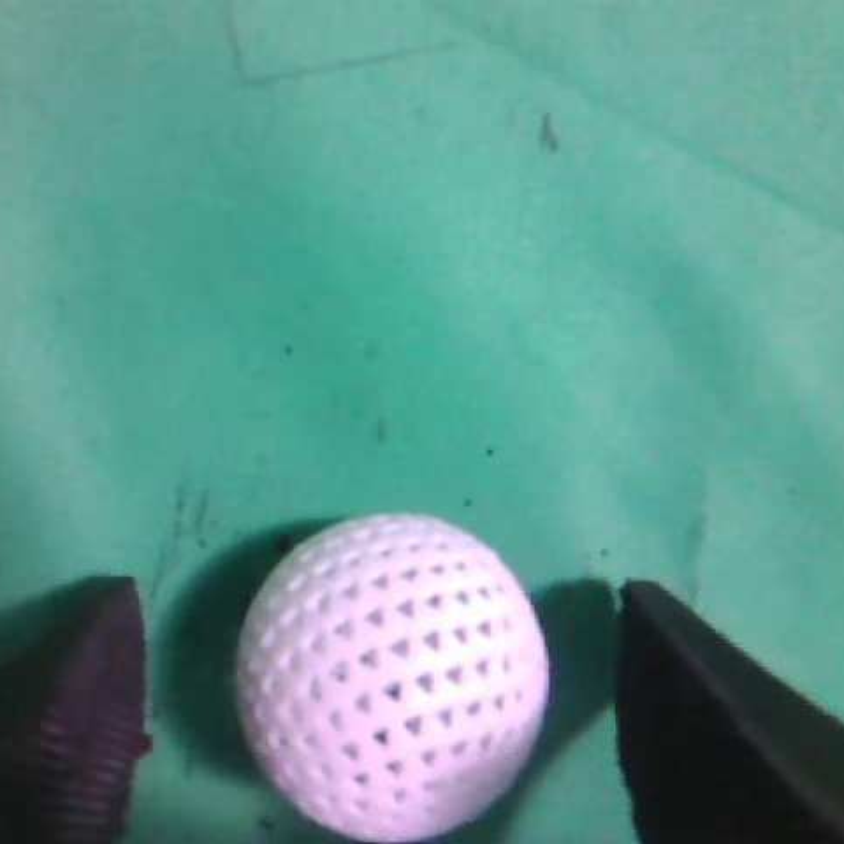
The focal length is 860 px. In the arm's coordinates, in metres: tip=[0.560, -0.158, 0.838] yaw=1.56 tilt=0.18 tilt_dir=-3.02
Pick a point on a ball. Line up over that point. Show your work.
Ball: at (391, 672)
Where the gripper would land: (373, 571)
Offset right in the image ≈ 0.002 m
Offset up in the image ≈ -0.003 m
Image right, in the arm's axes = (cos(yaw), sin(yaw)) = (cos(1.56), sin(1.56)) = (0.011, 1.000)
Image up, in the arm's axes = (-sin(yaw), cos(yaw)) = (-1.000, 0.011)
Move = offset right · image right + offset up · image up = 0.002 · (0.011, 1.000) + (-0.003) · (-1.000, 0.011) = (0.003, 0.002) m
Target = tip + move = (0.560, -0.158) + (0.003, 0.002) = (0.563, -0.156) m
Length of the move = √(0.003² + 0.002²) = 0.004 m
Already lined up (within 0.02 m)? 0.004 < 0.02, so yes
